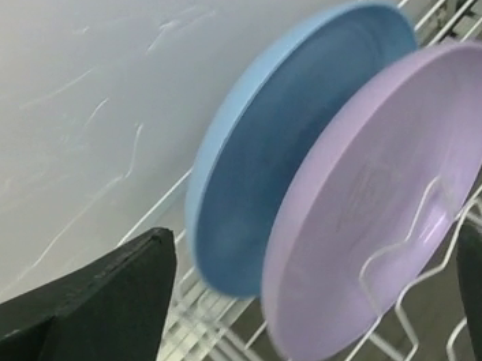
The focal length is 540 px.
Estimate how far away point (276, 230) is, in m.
0.228
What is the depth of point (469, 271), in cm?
13.5
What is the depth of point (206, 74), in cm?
34.0
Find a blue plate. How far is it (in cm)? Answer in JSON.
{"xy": [262, 132], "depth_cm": 29.9}
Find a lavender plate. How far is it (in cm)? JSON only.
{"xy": [417, 128], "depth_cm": 30.7}
